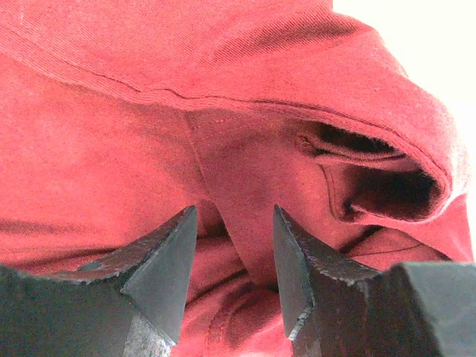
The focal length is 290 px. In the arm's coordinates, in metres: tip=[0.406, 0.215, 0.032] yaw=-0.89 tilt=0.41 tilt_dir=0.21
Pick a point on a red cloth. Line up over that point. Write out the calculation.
Red cloth: pixel (228, 92)
Where the gripper would land: (231, 204)
Gap right in the image ≈ -0.005 m
Gap up in the image ≈ 0.068 m
Image right, in the arm's axes = (cos(yaw), sin(yaw)) = (cos(-0.89), sin(-0.89)) = (0.629, -0.777)
Image up, in the arm's axes = (-sin(yaw), cos(yaw)) = (0.777, 0.629)
Move = gap right * image right + gap up * image up = -0.005 * (0.629, -0.777) + 0.068 * (0.777, 0.629) = (0.050, 0.047) m
New position = tip + move = (0.406, 0.215) + (0.050, 0.047) = (0.456, 0.262) m
Distance to move = sqrt(0.050^2 + 0.047^2) = 0.069 m
Lined up before moving (within 0.02 m)? 0.069 >= 0.02, so no
